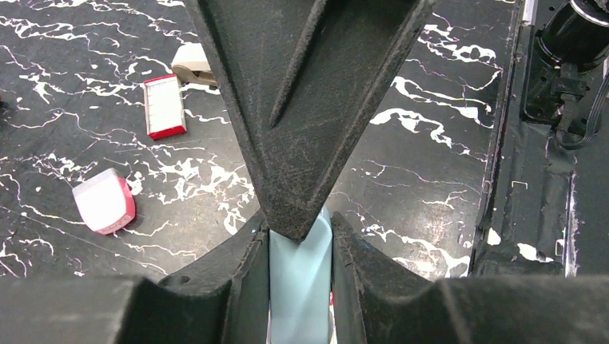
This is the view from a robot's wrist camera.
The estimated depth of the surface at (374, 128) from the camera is 347 mm.
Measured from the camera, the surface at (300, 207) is 102 mm away.
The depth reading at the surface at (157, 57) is 406 mm.
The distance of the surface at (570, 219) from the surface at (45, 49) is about 597 mm.
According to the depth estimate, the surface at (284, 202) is 103 mm from the camera.
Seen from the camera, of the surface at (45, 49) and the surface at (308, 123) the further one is the surface at (45, 49).
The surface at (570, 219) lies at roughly 298 mm from the camera.
